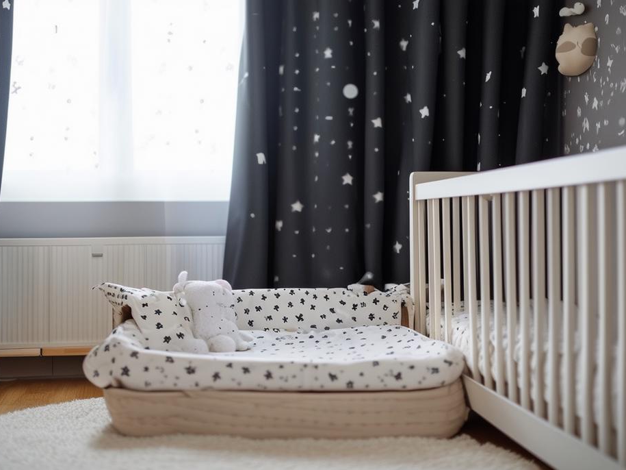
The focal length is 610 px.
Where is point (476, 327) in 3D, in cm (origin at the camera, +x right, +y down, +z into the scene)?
(45, 26, 171)

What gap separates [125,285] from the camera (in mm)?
2461

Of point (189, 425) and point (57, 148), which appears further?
point (57, 148)

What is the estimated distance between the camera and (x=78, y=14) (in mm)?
2460

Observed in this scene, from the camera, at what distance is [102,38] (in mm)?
2489

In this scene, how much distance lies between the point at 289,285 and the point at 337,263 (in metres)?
0.22

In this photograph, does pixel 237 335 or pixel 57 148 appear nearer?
pixel 237 335

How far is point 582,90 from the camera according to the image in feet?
7.61

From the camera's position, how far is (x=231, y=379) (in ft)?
5.26

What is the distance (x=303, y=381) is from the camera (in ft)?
5.31

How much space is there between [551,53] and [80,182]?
6.49 feet

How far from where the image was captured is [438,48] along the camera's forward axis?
2.44 metres

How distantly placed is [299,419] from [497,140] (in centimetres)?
142

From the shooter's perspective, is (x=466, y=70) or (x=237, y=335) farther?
(x=466, y=70)

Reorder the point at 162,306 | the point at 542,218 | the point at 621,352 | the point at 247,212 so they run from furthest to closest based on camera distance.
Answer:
the point at 247,212, the point at 162,306, the point at 542,218, the point at 621,352

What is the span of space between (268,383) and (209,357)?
172 millimetres

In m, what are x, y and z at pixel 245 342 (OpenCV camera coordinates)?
(-0.23, 0.36, 2.01)

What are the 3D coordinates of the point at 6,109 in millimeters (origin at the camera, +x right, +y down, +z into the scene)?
(-1176, -479, 2279)

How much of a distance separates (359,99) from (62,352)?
62.4 inches

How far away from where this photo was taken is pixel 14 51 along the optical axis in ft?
7.92

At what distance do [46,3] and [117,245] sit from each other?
104cm

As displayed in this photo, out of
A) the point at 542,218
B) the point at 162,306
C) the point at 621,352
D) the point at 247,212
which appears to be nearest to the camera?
the point at 621,352

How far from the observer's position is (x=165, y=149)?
100 inches
